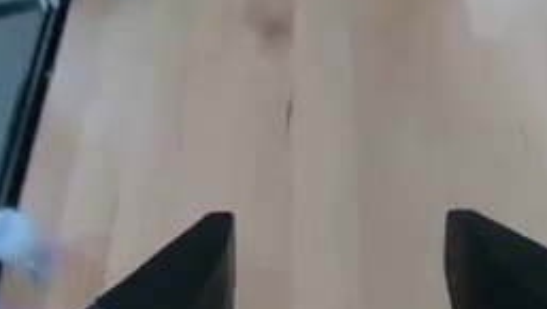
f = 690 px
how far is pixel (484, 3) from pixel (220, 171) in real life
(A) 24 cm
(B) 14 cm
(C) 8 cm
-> (A) 24 cm
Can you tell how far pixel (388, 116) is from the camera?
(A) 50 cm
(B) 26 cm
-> (A) 50 cm
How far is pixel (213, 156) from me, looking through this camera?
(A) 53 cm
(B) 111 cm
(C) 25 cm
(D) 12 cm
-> (A) 53 cm
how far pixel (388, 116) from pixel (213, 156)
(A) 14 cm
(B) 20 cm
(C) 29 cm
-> (A) 14 cm
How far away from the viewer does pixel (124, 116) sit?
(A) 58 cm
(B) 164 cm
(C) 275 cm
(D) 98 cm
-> (A) 58 cm
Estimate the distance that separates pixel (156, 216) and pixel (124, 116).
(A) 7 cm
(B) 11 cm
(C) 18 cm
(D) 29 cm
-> (B) 11 cm
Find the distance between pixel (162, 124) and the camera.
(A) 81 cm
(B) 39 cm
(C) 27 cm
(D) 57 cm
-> (D) 57 cm
